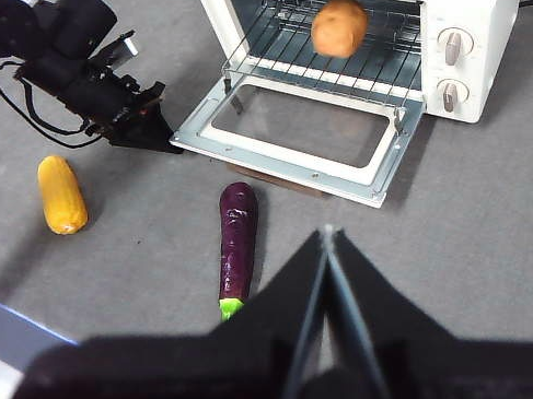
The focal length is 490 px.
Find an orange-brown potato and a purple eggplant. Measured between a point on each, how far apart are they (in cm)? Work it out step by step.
Orange-brown potato: at (338, 30), depth ≈ 57.8 cm
Purple eggplant: at (239, 201), depth ≈ 57.8 cm
Offset in the image plane ≈ 23.3 cm
Depth offset = 57.8 - 57.8 = 0.0 cm
Distance = √(offset in the image plane² + depth offset²) = √(23.3² + 0.0²) = 23.3 cm
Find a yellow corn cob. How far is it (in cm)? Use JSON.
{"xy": [64, 202], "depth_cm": 61.3}
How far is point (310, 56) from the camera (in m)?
0.675
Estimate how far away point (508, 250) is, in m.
0.534
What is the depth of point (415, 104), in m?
0.618
